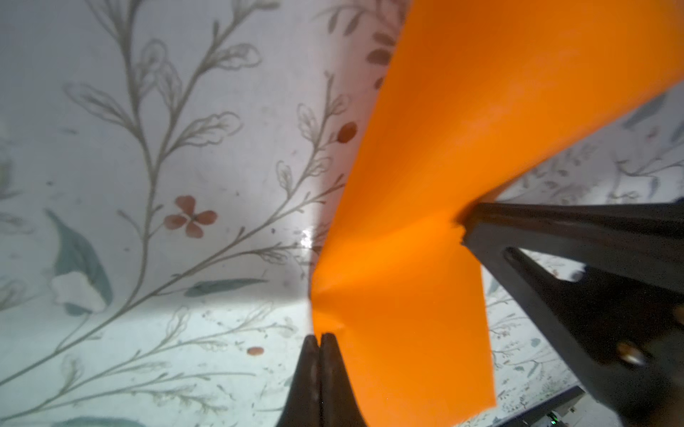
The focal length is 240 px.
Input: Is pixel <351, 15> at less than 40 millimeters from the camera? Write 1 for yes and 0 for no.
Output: 0
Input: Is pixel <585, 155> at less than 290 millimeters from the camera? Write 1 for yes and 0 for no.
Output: 1
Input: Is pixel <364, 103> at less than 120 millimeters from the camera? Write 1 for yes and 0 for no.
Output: 1
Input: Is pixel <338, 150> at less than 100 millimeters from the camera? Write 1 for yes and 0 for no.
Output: 1
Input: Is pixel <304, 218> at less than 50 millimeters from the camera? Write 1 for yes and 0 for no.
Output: 0
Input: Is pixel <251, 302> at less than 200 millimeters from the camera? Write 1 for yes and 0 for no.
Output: 1
